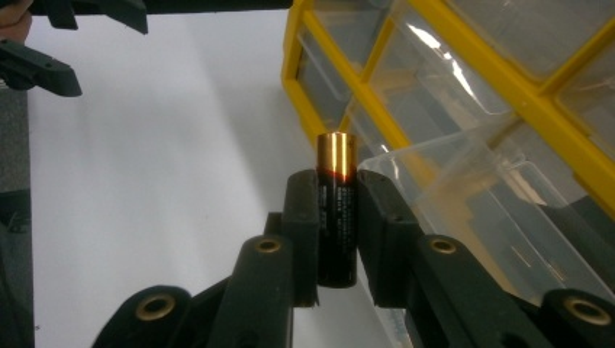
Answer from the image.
[INFO] d(the battery at x=334, y=210, point x=367, y=57): 21.8cm
[INFO] the battery at x=334, y=210 distance to camera: 9.5cm
[INFO] point x=65, y=134 camera range: 32.9cm
[INFO] point x=241, y=54 vs point x=509, y=134 farther: point x=241, y=54
[INFO] excess range of point x=343, y=118 relative to point x=248, y=284: 27.5cm
